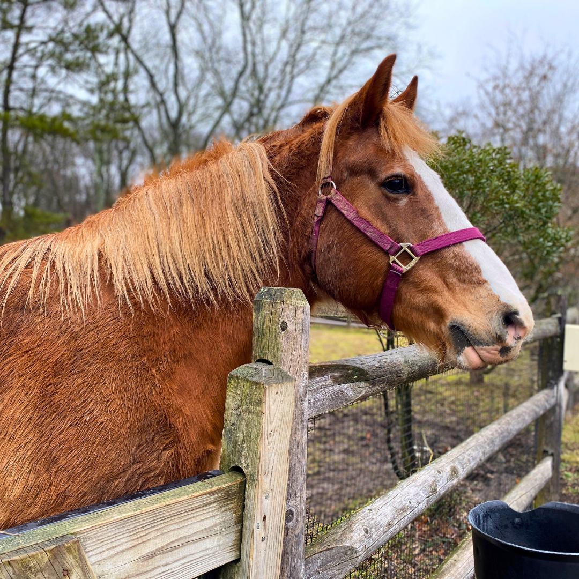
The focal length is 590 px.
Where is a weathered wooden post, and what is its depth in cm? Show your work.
Location: (552, 415)
Opposite edges: (543, 502), (561, 296)
Apparent size = sqrt((561 - 543)**2 + (502 - 296)**2) = 207 px
Real size ~ 104.0 cm
Distance = focal length * real size / apparent size = 590 * 104.0 / 207 = 296.4 cm
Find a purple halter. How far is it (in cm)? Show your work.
Location: (385, 243)
Opposite edges: (313, 214), (485, 239)
Apparent size = sqrt((485 - 313)**2 + (239 - 214)**2) = 174 px
Real size ~ 41.1 cm
Distance = focal length * real size / apparent size = 590 * 41.1 / 174 = 139.4 cm
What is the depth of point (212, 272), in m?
1.359
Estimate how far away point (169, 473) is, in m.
1.224
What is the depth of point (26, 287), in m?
1.308
